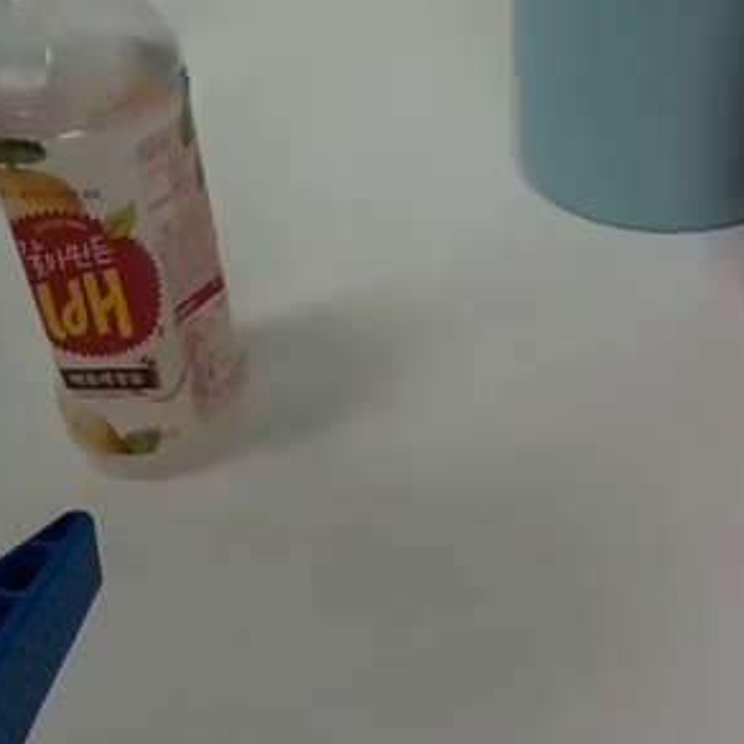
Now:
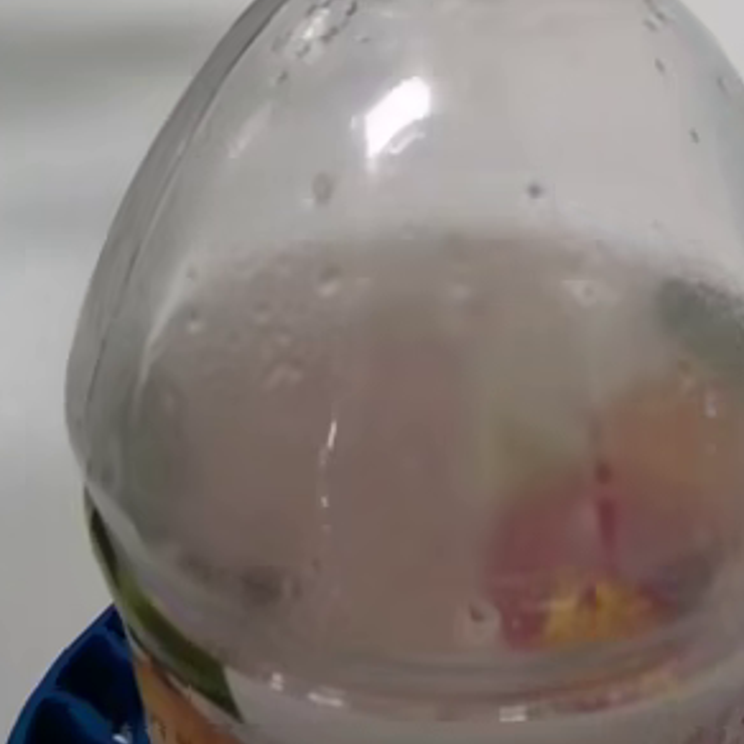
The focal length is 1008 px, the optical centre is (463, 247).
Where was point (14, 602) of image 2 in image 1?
out of view
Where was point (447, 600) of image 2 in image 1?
[59, 94]
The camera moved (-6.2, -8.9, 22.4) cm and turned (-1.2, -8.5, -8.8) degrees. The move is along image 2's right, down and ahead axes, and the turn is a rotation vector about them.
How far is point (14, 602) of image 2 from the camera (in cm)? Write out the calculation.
In image 1: out of view, so can't triangulate
Depth by eye ≈ 23.4 cm
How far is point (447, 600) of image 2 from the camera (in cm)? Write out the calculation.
In image 1: (59, 94)
Lens distortion: small
Corrected for the turn = (59, 94) rotated by (1.2, 8.5, 8.8) degrees = (250, 33)
Parallax in y = 33 - 600 = -567 px
Pixels from centre = 33 - 247 = -214 px
Depth = (focal length × move down - pixels from centre × move ahead) / parallax = (1008 × (-8.9) - (-214) × 22.4) / (-567) = (-8971.2 - (-4793.6)) / (-567) = -4177.6 / (-567) = 7.4 cm
